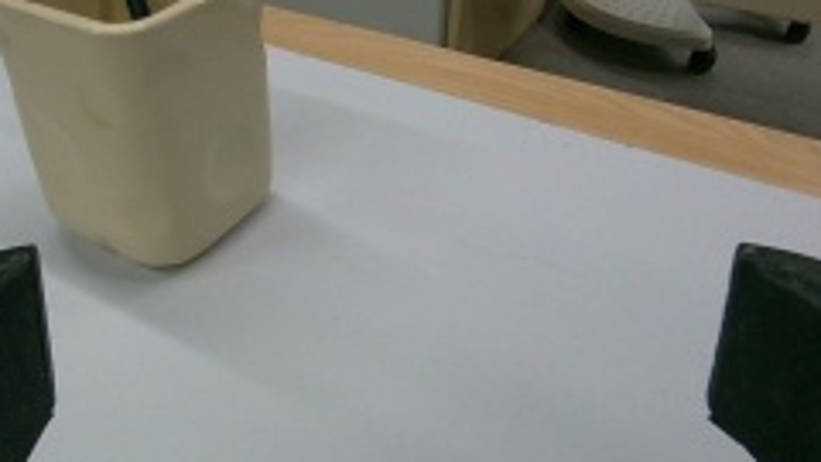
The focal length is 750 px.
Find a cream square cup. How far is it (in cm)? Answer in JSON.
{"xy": [138, 121], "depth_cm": 25.1}
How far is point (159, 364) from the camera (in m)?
0.264
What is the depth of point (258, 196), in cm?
32.2
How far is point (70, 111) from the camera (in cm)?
26.2
